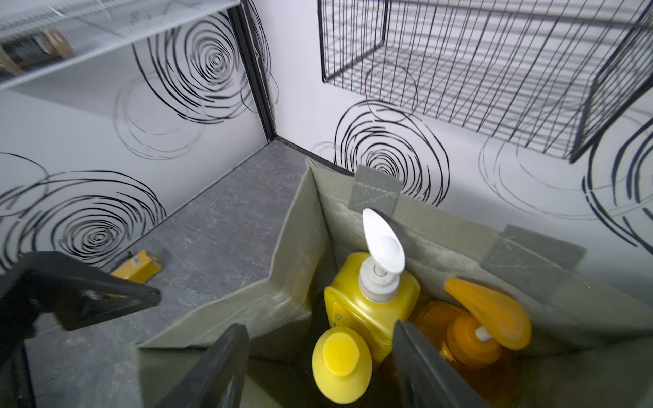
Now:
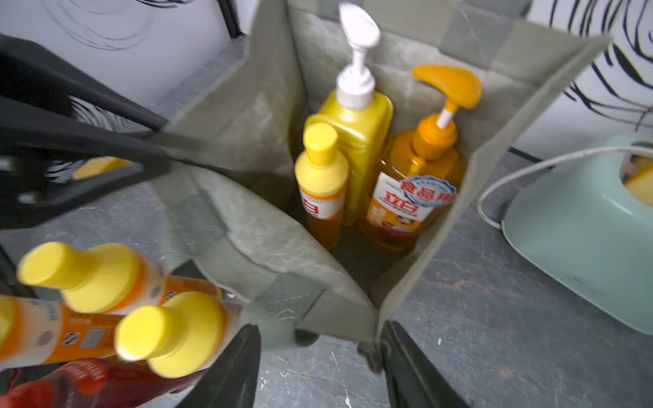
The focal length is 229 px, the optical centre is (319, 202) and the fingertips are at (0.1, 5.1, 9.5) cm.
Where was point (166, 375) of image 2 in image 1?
out of view
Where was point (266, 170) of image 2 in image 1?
[281, 325]
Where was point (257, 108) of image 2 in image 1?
[275, 298]
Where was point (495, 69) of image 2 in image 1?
[553, 306]
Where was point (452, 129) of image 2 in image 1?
[494, 347]
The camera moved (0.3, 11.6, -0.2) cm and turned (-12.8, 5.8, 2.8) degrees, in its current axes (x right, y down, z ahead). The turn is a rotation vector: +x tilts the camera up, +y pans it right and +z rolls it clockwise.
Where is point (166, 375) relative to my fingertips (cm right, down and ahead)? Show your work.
In image 1: out of view, so can't triangulate
Estimated depth ≈ 16.0 cm
Right of the camera ≈ -10.7 cm
Down from the camera ≈ 11.3 cm
Offset = (right, down, depth) − fingertips = (-10.7, 11.3, 16.0) − (0.1, 5.1, 9.5) = (-10.8, 6.2, 6.5) cm
Between the fingers? no
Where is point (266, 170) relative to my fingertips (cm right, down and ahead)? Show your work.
In image 1: (281, 325)
Lens distortion: small, but non-square pixels can throw off triangulation
Estimated depth ≈ 27.5 cm
Right of the camera = (x − centre x) × depth / focal length = (266 − 319) × 27.5 / 229 = -6.4 cm
Down from the camera = (y − centre y) × depth / focal length = (170 − 202) × 27.5 / 229 = -3.8 cm
Offset = (right, down, depth) − fingertips = (-6.4, -3.8, 27.5) − (0.1, 5.1, 9.5) = (-6.5, -8.9, 18.0) cm
Between the fingers? no
